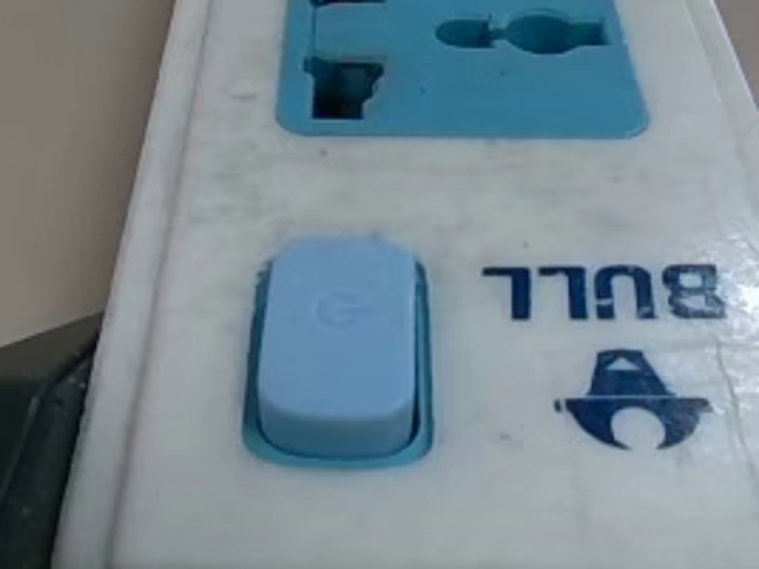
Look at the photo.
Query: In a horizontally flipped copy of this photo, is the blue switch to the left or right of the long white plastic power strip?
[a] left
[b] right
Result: [b]
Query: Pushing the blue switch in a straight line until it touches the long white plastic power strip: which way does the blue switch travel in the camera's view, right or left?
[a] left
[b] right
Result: [b]
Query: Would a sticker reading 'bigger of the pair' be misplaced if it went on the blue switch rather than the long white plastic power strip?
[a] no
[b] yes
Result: [b]
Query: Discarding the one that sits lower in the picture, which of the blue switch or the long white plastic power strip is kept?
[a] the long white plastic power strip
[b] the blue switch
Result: [b]
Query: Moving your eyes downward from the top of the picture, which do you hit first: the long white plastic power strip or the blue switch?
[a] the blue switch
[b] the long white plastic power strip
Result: [a]
